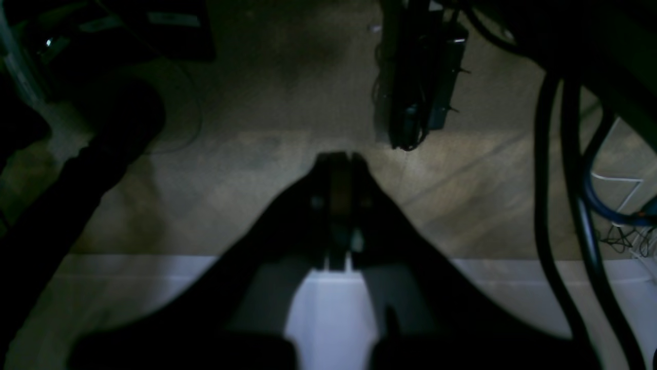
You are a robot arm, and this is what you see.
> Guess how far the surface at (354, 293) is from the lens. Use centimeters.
roughly 101.8 cm
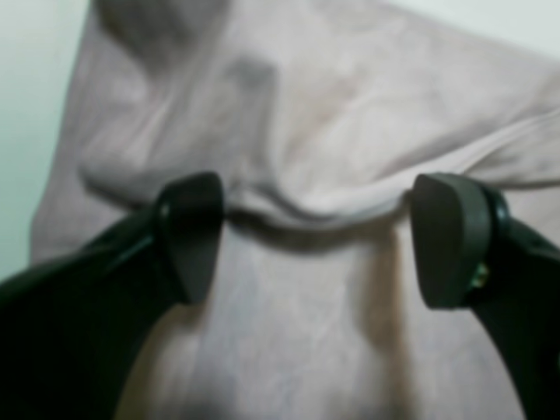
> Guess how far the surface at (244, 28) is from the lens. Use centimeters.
roughly 13.8 cm
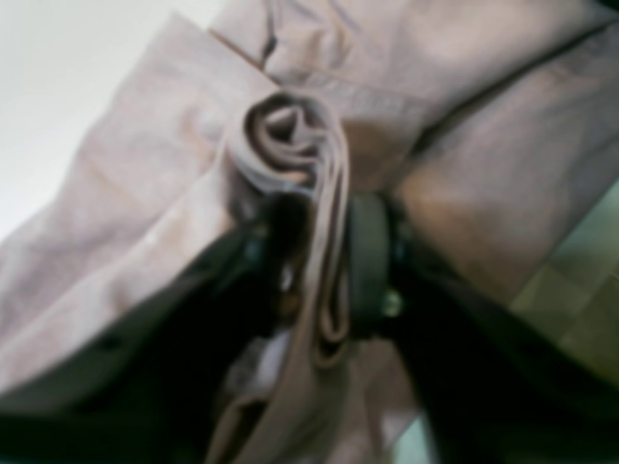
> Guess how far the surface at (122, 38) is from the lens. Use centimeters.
roughly 13.2 cm
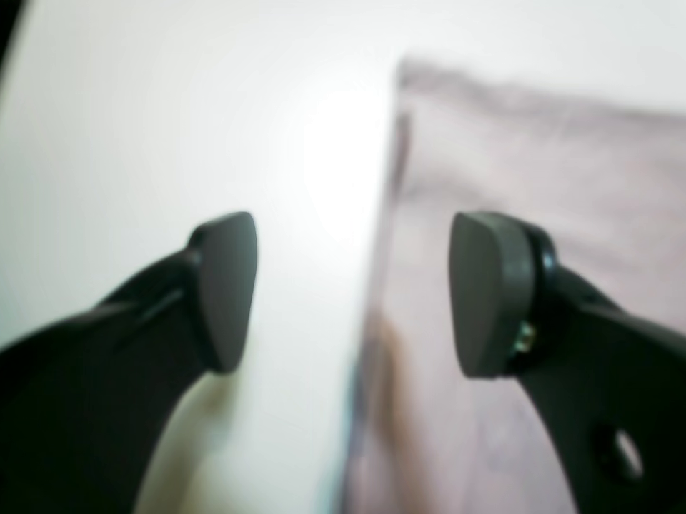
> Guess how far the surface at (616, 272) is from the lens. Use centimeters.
roughly 20.2 cm
